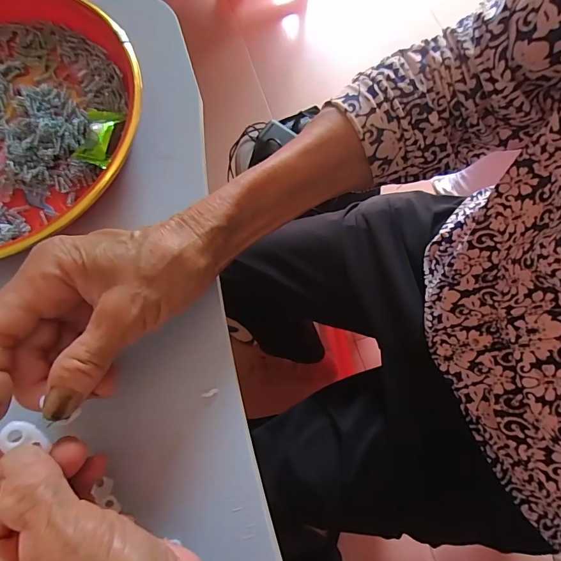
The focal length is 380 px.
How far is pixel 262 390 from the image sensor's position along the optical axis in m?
0.954

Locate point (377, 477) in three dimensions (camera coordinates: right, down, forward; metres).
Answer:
(0.110, 0.223, 0.435)

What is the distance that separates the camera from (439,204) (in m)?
0.435

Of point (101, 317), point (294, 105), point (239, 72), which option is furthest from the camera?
point (294, 105)

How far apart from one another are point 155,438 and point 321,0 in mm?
1746

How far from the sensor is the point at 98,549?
0.437 ft

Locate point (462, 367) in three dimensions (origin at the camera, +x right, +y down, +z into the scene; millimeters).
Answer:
(154, 74, 326)

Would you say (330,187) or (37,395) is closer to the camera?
(37,395)

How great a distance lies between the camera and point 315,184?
25.1cm

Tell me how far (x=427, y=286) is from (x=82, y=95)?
339mm

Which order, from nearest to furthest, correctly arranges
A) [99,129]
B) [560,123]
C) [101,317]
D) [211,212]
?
[101,317] < [211,212] < [560,123] < [99,129]

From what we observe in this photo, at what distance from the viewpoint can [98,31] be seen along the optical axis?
0.946 ft

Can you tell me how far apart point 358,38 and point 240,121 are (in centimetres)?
90.3

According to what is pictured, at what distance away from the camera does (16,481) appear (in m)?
0.149

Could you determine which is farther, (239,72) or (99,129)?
(239,72)

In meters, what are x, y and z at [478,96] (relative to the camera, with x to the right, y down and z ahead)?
(0.132, -0.123, 0.257)

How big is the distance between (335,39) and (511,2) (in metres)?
1.654

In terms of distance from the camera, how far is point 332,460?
1.412 ft

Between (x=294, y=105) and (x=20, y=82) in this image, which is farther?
(x=294, y=105)

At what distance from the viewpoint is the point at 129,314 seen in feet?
0.592

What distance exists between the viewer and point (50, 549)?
5.14 inches

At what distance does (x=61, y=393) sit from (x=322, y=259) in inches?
13.65

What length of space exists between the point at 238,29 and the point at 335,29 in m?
0.506
